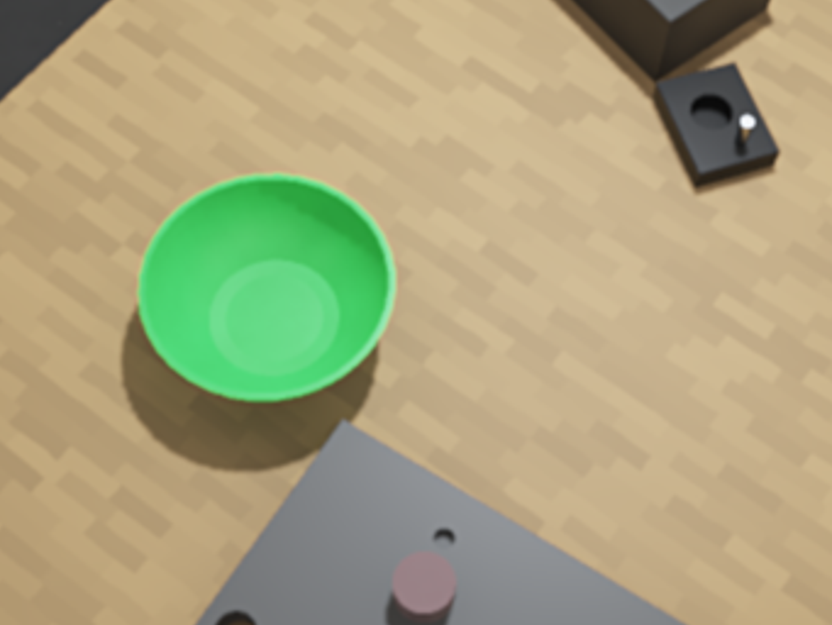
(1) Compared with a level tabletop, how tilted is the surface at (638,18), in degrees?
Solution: around 90 deg
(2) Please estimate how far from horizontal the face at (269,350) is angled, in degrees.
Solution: around 0 deg
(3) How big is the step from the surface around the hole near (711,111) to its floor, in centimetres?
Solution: around 1.1 centimetres
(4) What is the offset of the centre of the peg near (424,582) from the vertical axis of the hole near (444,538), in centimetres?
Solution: around 2.7 centimetres
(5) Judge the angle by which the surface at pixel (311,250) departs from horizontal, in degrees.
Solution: around 42 deg
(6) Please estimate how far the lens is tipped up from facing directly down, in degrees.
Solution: around 27 deg
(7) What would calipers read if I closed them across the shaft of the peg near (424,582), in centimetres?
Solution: around 2.8 centimetres
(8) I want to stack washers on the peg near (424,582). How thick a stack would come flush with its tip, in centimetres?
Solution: around 1.7 centimetres
